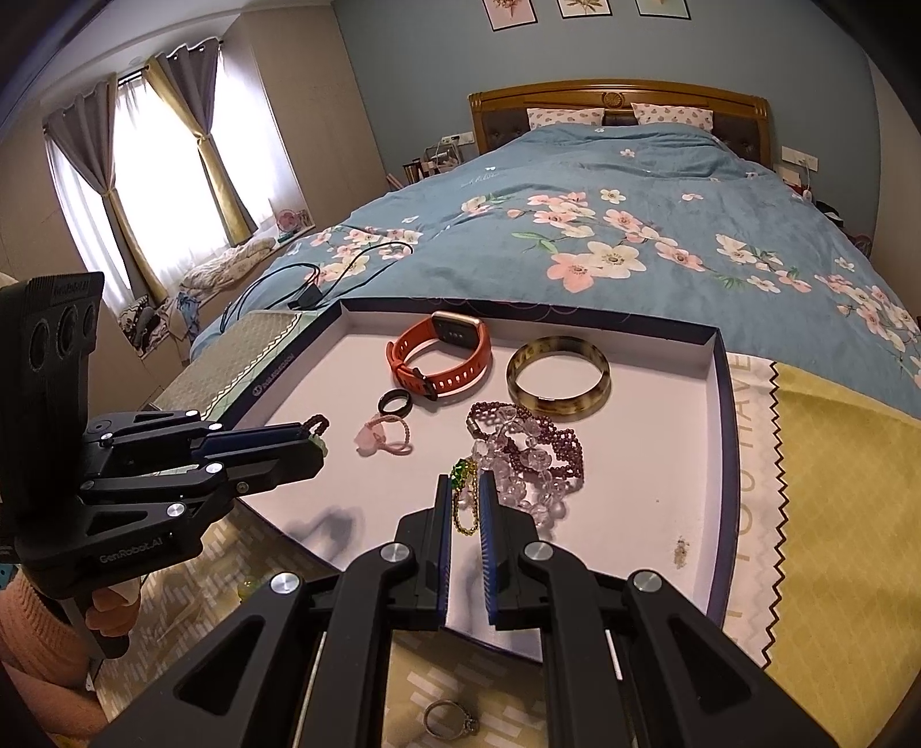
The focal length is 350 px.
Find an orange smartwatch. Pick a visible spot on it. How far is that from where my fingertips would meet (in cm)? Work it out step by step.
Where the fingertips would meet: pixel (465, 496), depth ≈ 12.9 cm
Orange smartwatch: pixel (461, 331), depth ≈ 23.5 cm
Forward = object depth − fingertip depth = 23.5 − 12.9 = 10.6 cm
Right of the fingertips ≈ -0.2 cm
Down from the fingertips ≈ -8.2 cm
Total distance = √(forward² + right² + down²) = √(10.6² + (-0.2)² + (-8.2)²) = 13.4 cm
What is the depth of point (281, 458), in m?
0.135
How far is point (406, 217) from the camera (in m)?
0.956
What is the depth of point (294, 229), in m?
2.115
